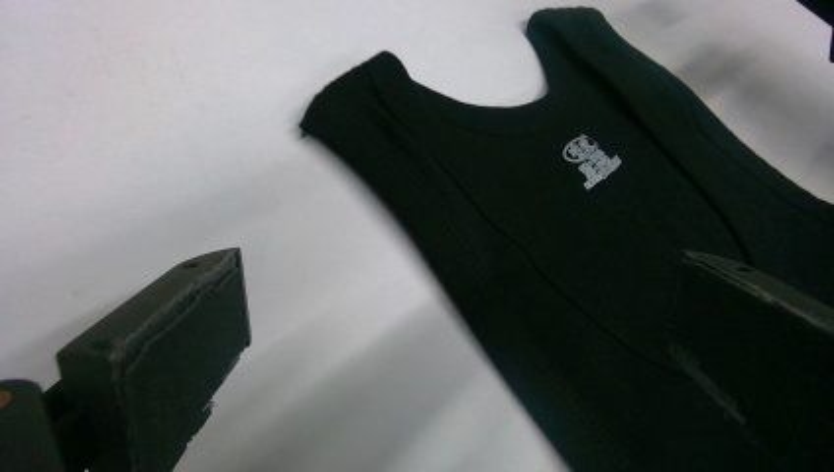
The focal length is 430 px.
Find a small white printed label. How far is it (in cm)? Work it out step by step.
Position in the image: (591, 164)
Opposite edges: (578, 138), (606, 178)
Span in the image = √((606 - 578)² + (178 - 138)²) = 49 px
Real span ≈ 2.4 cm
Distance from the camera = focal length · real span / span in the image = 430 · 2.4 / 49 = 21.1 cm
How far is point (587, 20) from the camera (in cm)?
25.1
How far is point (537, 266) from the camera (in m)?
0.158
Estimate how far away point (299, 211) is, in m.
0.143
